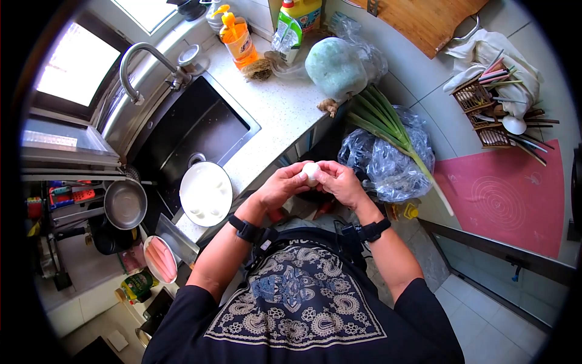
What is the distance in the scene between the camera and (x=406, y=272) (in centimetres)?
29.9

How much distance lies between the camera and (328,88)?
45.3 centimetres

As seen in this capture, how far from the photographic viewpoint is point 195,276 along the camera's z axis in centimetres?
28.2

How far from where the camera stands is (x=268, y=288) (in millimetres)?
279

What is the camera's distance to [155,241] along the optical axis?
1.750 feet

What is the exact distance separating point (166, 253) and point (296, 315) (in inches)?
23.23

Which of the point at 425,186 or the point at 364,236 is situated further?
the point at 425,186

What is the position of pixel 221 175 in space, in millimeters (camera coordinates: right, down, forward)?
(-235, -43, 509)

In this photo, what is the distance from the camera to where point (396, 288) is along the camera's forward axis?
1.004 feet

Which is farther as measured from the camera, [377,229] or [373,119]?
[373,119]

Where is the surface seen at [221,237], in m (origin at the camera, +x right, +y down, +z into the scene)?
(-0.158, 0.092, 0.337)

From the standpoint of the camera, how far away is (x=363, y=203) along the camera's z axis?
0.37 m

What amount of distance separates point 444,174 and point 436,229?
25.86 inches

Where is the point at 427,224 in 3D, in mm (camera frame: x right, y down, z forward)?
(966, 259, 1168)

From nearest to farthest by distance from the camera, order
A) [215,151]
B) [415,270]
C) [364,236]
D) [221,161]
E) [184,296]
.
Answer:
[184,296] → [415,270] → [364,236] → [221,161] → [215,151]

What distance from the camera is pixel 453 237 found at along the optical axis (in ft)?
2.90

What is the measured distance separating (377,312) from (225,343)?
0.22 m

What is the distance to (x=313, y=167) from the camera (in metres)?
0.40

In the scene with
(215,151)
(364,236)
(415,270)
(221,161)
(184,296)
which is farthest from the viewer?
(215,151)

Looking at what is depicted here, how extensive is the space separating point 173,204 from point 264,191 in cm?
69.7

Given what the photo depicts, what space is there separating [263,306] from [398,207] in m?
1.35

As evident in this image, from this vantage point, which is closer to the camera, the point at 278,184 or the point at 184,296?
the point at 184,296

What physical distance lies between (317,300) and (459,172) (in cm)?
74.3
